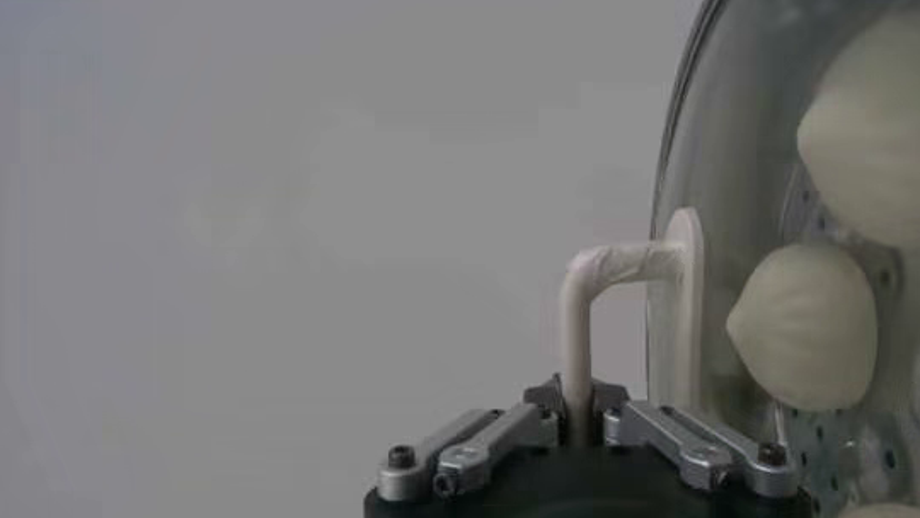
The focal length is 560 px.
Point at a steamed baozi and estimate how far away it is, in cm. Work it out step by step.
Location: (805, 328)
Edge pixels: (802, 244), (802, 409)
Size in the image = 409 - 244 = 165 px
Physical size ~ 7.1 cm
Depth = focal length * physical size / size in the image = 560 * 7.1 / 165 = 24.1 cm
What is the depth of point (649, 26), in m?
0.522
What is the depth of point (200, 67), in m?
0.488
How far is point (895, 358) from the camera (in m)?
0.217
